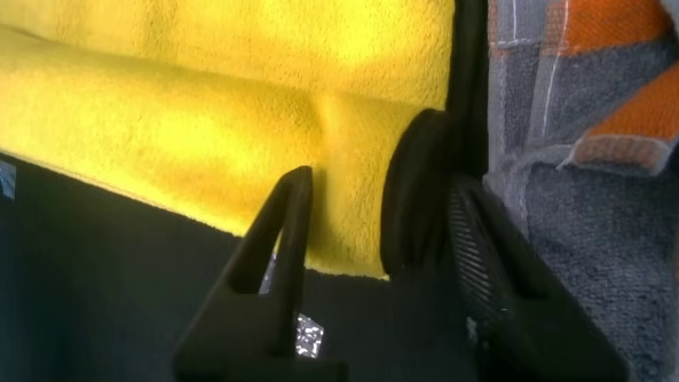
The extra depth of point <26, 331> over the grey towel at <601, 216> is 173 millimetres.
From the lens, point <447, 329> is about 172 millimetres away.
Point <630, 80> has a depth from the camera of 117 millimetres.
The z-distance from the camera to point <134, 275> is 235 millimetres.
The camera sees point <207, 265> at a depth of 212 millimetres.
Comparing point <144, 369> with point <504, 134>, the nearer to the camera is point <504, 134>.
